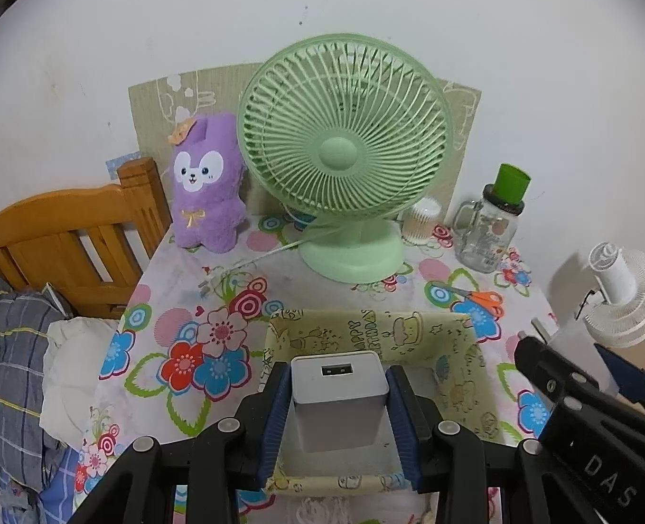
Question: Which would the camera see as farther away: the spot at x=321, y=377 or the spot at x=486, y=126?
Answer: spot at x=486, y=126

Question: I'm trying to figure out how much farther back the spot at x=406, y=287 is than the spot at x=128, y=420. Any idea in inches? Roughly is fine.
Answer: 7

Question: Work out how far the spot at x=362, y=458 is from the camera's viewpoint. [inches] Roughly is fine.
Answer: 9

